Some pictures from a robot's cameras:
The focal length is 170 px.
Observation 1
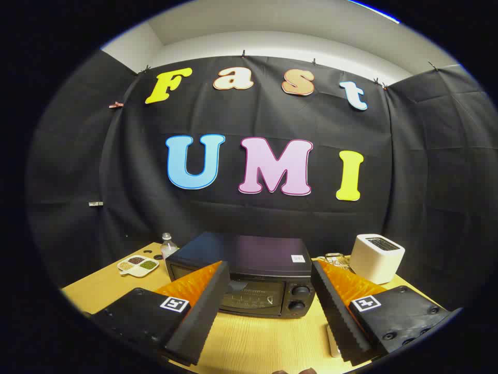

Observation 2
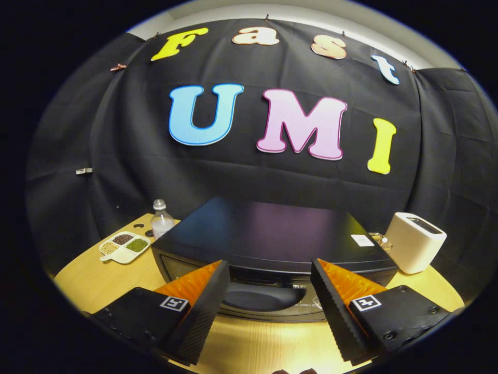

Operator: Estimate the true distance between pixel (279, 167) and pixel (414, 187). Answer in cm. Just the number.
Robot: 83.0
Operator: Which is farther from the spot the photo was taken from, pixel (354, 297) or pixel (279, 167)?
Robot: pixel (279, 167)
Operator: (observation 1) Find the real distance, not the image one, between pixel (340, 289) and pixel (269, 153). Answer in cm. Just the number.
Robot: 79.9
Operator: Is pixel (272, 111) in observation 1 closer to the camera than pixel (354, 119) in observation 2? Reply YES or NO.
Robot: NO.
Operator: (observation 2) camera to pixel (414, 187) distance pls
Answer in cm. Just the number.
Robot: 62.9
